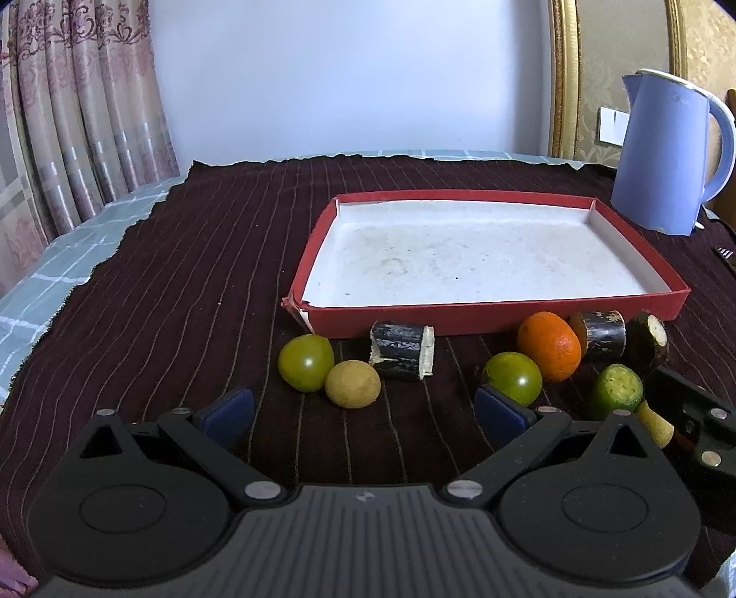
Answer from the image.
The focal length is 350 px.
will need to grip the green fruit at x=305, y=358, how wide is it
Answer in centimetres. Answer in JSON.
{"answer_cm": 3.0}
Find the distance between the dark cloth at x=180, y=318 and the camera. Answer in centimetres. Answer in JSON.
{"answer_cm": 26.3}
